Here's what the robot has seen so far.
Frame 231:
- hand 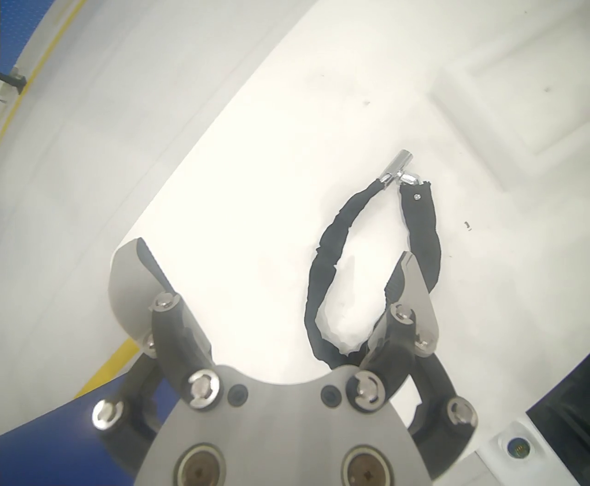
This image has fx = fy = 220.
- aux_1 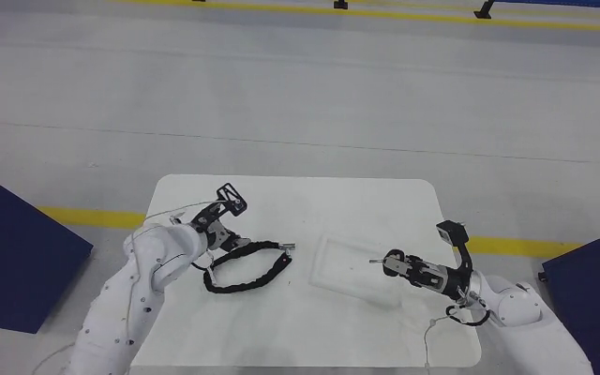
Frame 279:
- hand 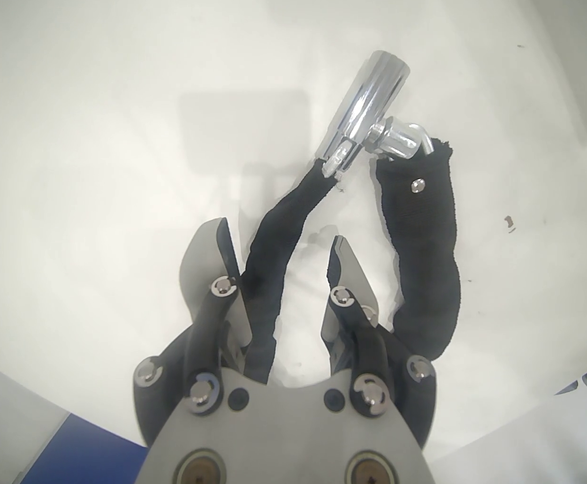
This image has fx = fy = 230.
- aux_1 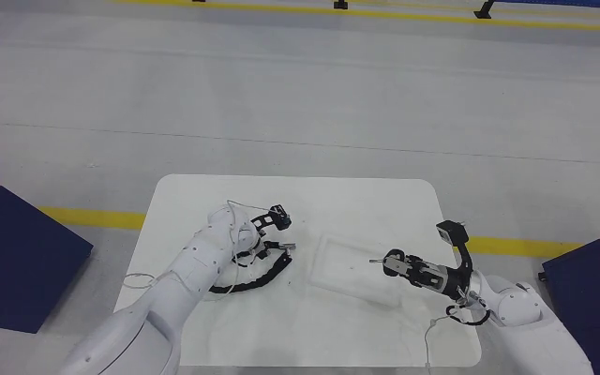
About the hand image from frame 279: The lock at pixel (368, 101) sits 9.7 centimetres from the camera.
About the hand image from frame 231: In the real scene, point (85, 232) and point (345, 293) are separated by 174.1 centimetres, point to point.
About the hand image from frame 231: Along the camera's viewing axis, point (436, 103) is 27.8 centimetres out.
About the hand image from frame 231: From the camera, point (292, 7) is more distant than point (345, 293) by 75.3 centimetres.
